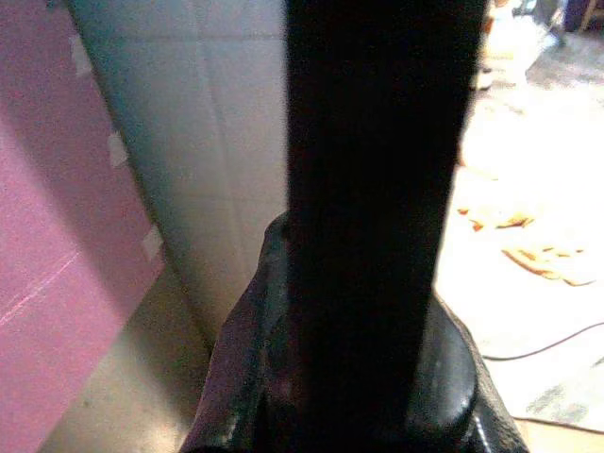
Operator: Length of the straight line joining the thick black handle located at x=377, y=189 and the spot at pixel x=108, y=192? (Unit: mm) Tell me briefly.
Robot: Around 433 millimetres, point to point.
